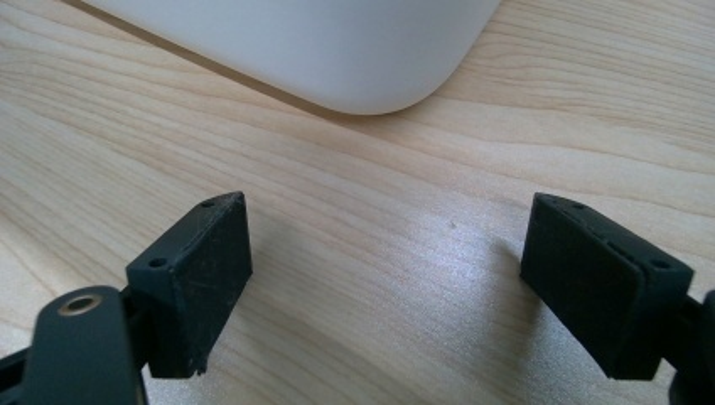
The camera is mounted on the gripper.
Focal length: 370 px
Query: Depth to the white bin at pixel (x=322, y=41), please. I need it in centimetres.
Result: Roughly 9.5 centimetres.
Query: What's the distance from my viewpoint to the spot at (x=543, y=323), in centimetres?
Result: 9.6 centimetres, roughly.
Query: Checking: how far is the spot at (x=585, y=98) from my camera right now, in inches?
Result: It's roughly 5.2 inches from the lens.
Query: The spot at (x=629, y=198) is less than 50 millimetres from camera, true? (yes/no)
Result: No.
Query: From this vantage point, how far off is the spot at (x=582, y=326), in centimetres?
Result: 7.2 centimetres or so.
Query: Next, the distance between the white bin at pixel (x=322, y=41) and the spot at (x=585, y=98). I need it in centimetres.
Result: The distance is about 10.0 centimetres.
